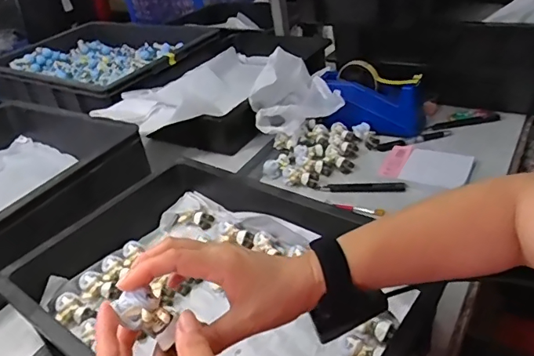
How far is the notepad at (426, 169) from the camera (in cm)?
74.8
